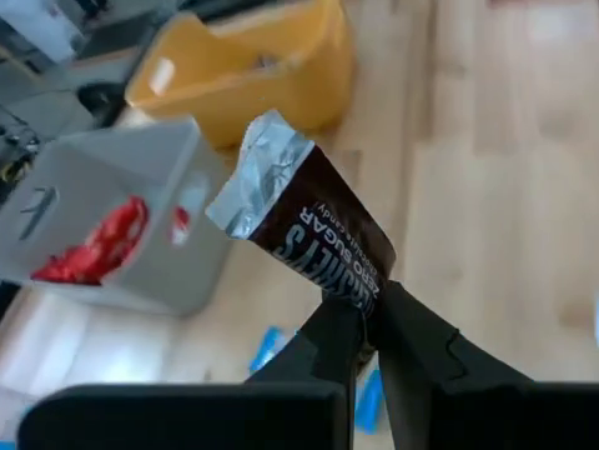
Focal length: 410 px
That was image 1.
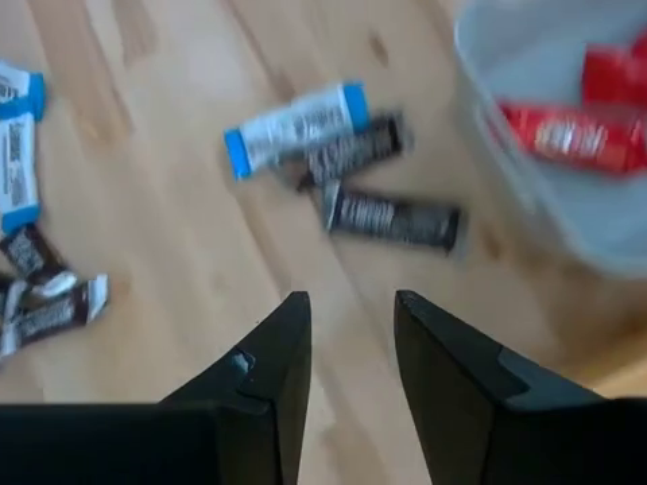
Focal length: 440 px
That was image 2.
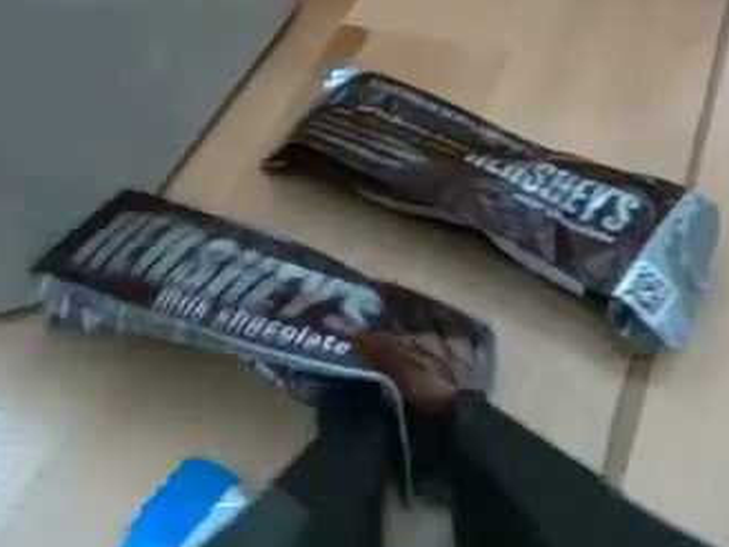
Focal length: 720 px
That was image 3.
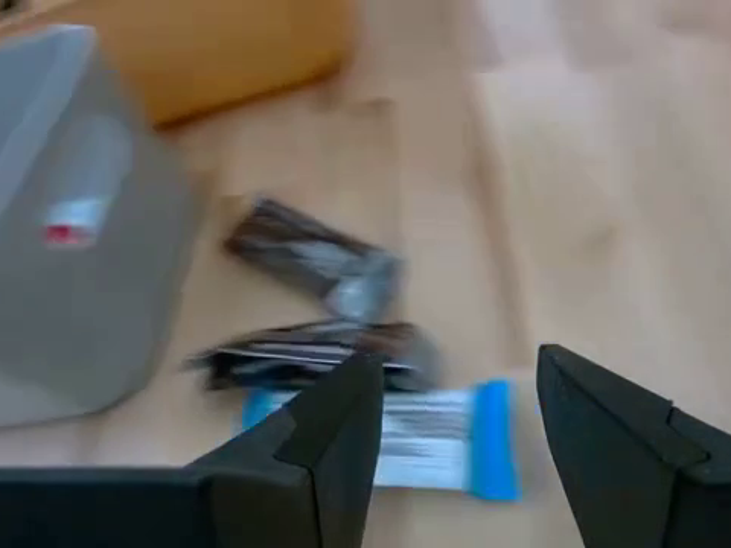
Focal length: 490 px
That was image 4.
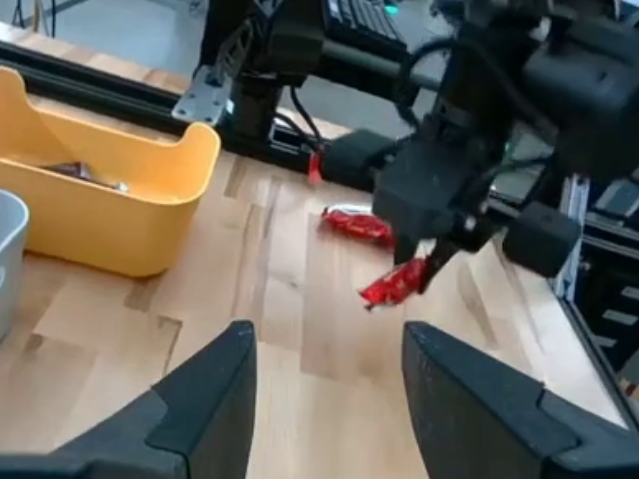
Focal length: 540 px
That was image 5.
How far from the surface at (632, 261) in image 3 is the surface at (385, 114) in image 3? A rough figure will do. 2 inches
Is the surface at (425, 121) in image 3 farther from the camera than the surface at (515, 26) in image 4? No
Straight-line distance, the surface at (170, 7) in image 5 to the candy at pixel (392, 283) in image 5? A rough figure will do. 154 inches
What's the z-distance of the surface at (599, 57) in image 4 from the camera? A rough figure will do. 9 inches
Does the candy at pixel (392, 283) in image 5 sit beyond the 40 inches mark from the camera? No
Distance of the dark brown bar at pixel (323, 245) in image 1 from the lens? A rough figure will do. 3 inches
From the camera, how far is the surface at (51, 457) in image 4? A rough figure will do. 8 inches
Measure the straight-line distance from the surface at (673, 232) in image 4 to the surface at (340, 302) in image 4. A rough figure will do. 5 inches
